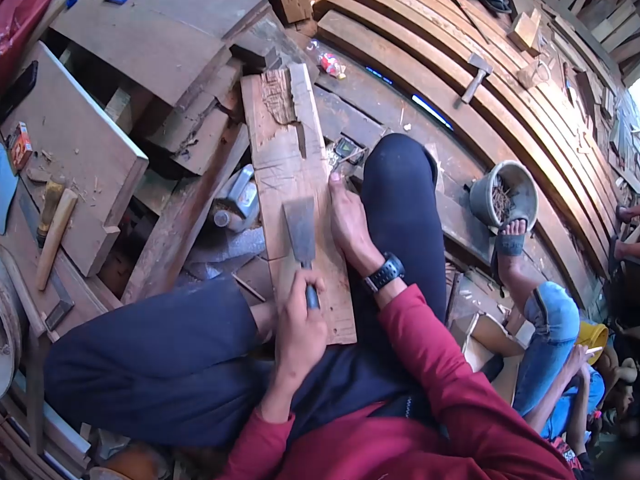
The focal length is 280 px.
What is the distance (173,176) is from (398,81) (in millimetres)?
909

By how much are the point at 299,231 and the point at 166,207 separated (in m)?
0.324

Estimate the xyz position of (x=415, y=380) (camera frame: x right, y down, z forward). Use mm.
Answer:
(162, 226, 402)

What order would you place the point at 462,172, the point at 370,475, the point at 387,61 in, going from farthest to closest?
the point at 462,172
the point at 387,61
the point at 370,475

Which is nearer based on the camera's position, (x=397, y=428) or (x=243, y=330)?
(x=397, y=428)

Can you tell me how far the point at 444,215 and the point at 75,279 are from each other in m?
1.066

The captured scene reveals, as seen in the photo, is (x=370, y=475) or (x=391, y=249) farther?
(x=391, y=249)

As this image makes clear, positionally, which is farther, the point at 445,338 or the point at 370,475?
the point at 445,338

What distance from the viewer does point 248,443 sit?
1.019 feet

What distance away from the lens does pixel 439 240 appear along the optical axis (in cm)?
44.9

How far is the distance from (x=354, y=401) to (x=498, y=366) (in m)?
0.503

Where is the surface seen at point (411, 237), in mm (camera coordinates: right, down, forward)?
(138, -4, 408)

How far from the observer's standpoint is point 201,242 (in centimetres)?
97.8

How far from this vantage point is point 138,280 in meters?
0.540

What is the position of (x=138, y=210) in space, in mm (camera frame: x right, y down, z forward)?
(-713, -124, 945)

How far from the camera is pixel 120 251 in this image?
0.934m

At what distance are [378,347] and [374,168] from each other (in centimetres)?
28.9

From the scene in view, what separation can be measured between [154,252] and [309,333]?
1.364ft

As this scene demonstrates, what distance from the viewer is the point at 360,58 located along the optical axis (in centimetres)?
92.9

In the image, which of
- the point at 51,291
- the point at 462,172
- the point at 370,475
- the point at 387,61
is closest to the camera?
the point at 370,475

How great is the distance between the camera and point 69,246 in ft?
1.042

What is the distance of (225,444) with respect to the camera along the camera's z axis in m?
0.351

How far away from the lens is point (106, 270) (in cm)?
92.8
